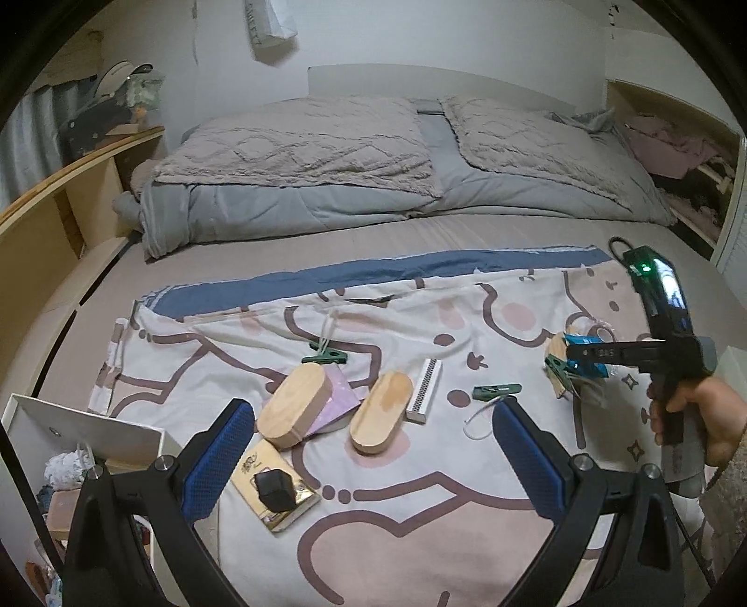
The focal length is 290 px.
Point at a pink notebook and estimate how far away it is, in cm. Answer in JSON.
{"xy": [339, 402], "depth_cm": 27.5}
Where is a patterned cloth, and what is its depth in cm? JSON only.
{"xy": [420, 504], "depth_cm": 20.8}
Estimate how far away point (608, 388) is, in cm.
26.6
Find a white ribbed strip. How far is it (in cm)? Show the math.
Position in the image: (425, 390)
Edge pixels: (414, 423), (433, 359)
Size in pixels = √((433 − 414)² + (423 − 359)²) = 67 px
Real size ≈ 7.0 cm
Distance from the camera = focal length × real size / size in pixels = 290 × 7.0 / 67 = 30.3 cm
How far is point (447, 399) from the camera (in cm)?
28.5
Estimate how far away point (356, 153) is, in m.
0.589
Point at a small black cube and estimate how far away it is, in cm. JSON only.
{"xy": [276, 488], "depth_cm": 18.3}
